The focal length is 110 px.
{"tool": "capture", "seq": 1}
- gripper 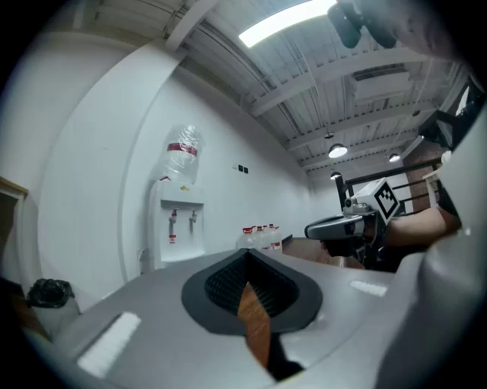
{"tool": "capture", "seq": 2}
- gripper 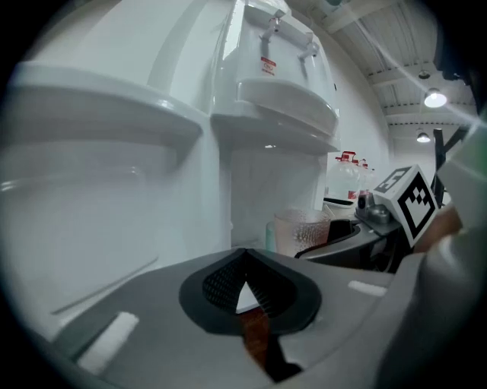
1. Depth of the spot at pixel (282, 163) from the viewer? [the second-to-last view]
2.99 m
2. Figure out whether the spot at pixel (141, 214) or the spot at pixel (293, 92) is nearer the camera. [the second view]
The spot at pixel (141, 214)
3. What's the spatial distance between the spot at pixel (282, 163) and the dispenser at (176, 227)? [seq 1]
2.99 m
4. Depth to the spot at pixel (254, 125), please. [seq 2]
0.14 m
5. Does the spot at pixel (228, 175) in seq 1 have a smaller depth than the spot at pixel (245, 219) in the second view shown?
No
